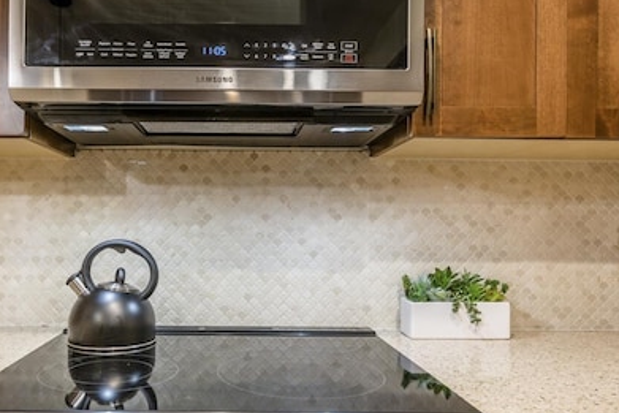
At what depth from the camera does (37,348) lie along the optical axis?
1191mm

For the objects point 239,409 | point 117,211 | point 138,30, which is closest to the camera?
point 239,409

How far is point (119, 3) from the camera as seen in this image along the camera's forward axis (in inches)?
41.6

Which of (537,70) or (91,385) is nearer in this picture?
(91,385)

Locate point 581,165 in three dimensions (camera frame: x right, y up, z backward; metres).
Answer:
(0.72, 0.11, -1.62)

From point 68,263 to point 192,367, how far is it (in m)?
0.56

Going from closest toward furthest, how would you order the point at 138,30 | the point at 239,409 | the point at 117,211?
the point at 239,409 < the point at 138,30 < the point at 117,211

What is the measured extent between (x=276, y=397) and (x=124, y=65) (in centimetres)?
68

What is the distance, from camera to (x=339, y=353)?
124 centimetres

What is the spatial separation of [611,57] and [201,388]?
107 centimetres

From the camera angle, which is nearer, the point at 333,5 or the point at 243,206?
the point at 333,5

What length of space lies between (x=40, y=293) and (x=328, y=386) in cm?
87

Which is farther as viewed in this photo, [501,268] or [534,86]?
[501,268]

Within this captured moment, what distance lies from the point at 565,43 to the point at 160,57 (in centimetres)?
83

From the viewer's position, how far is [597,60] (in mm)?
1262

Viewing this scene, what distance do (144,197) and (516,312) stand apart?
3.44ft

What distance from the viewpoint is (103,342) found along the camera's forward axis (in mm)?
1125

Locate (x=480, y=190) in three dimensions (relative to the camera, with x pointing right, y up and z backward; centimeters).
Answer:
(45, 4, -159)

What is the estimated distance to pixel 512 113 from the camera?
1234 millimetres

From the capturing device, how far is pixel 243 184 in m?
1.51

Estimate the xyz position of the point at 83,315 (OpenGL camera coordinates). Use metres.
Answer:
(-0.47, -0.23, -1.12)

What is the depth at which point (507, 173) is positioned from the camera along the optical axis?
1601 mm

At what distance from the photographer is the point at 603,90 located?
1.26m
